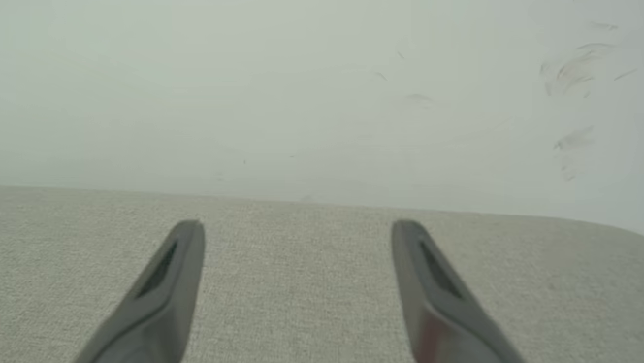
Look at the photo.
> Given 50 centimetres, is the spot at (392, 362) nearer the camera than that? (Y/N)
Y.
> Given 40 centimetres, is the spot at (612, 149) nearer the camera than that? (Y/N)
N.
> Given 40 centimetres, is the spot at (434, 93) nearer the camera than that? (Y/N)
N.
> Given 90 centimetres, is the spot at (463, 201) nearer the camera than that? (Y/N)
Y.
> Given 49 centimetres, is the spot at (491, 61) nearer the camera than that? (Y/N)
N.
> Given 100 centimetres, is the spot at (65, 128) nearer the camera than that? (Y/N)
Y.
